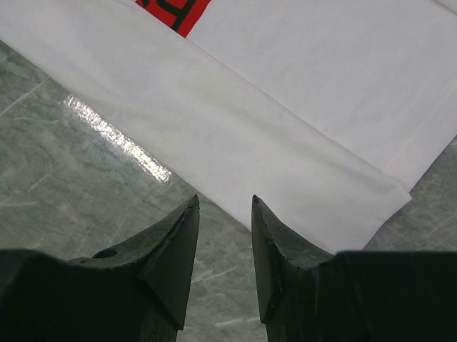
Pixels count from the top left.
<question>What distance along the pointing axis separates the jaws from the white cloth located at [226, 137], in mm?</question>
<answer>Approx. 92mm.</answer>
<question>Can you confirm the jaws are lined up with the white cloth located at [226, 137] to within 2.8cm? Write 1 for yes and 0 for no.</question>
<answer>0</answer>
